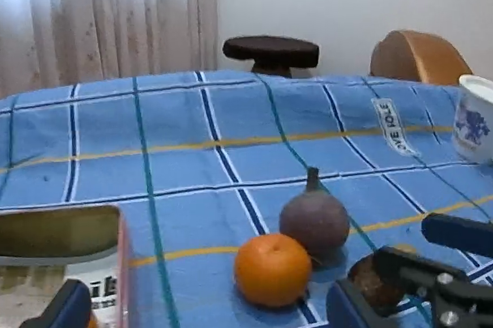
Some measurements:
How much jaw opening does the small orange near (271,263) require? A rough figure will do.
Measured across, the small orange near (271,263) comes to 0.05 metres.
Find the distance between the small orange near (271,263) and the camera. A rough figure will do.
The distance between the lens and the small orange near (271,263) is 0.19 metres.
